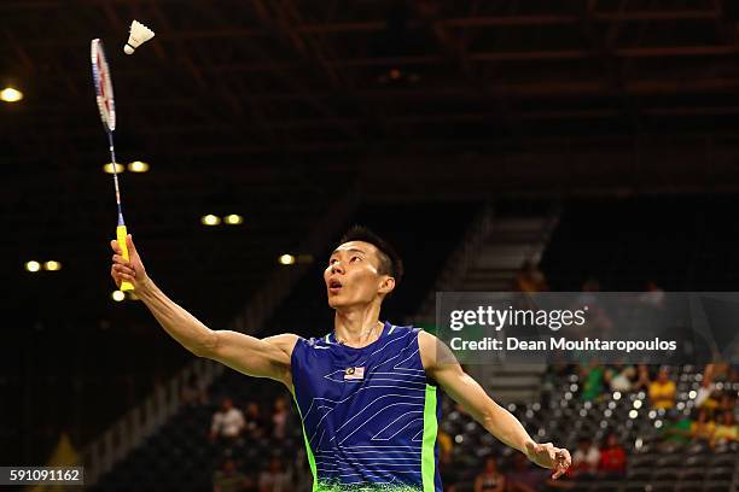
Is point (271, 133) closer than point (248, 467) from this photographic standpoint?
No

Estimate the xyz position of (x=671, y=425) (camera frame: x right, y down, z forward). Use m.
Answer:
(3.68, 2.18, 18.09)

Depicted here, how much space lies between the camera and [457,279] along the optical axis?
26156 mm

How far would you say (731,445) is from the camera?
1752 centimetres

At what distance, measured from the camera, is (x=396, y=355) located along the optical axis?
5.38 meters

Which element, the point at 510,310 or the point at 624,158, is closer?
the point at 510,310

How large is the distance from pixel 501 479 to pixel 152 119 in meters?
12.5

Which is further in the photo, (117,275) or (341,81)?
(341,81)

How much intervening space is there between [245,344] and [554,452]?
129cm

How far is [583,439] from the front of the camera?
17.8 metres

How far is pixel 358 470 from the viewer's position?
17.0 feet

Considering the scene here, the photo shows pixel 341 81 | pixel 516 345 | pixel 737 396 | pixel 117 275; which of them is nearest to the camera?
pixel 117 275

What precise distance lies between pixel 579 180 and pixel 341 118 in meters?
4.58

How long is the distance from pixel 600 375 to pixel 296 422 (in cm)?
438

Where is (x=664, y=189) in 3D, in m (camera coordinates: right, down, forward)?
(5.41, -1.03, 27.28)

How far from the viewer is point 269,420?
68.8 feet

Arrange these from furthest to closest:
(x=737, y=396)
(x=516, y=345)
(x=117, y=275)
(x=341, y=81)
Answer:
1. (x=341, y=81)
2. (x=737, y=396)
3. (x=516, y=345)
4. (x=117, y=275)

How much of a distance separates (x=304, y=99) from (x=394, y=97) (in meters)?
1.51

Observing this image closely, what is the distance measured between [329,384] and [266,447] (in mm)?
15267

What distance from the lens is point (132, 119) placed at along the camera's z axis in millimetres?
26188

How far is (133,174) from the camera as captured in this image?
2992cm

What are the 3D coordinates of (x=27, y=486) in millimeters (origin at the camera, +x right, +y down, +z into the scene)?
(-5071, 3569, 22047)

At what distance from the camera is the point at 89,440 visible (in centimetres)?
3584
